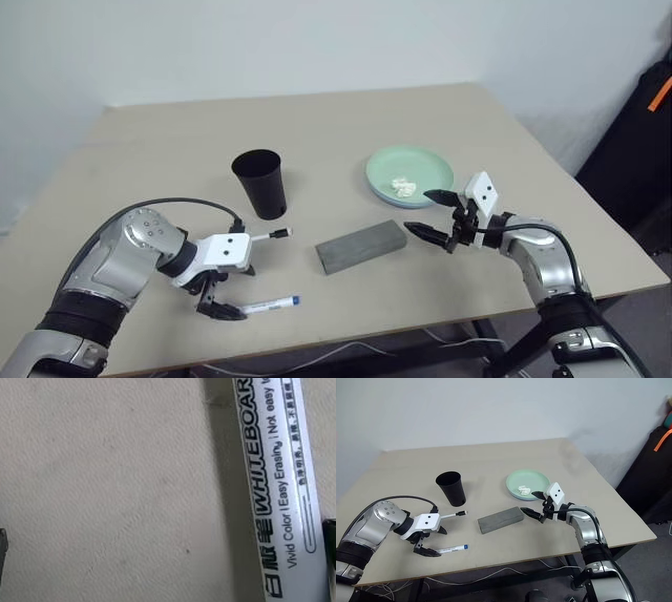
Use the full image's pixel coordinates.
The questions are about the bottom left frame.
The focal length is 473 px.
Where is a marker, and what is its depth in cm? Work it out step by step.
Location: (273, 472)
Endpoints: (248, 481), (314, 472)
Apparent span = √((314 - 248)² + (481 - 472)²) = 67 px
True span ≈ 1.3 cm
Depth = focal length · true span / apparent span = 473 · 1.3 / 67 = 9.2 cm
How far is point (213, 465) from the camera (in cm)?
10.8
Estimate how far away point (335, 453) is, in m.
0.106
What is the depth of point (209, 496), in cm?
10.8
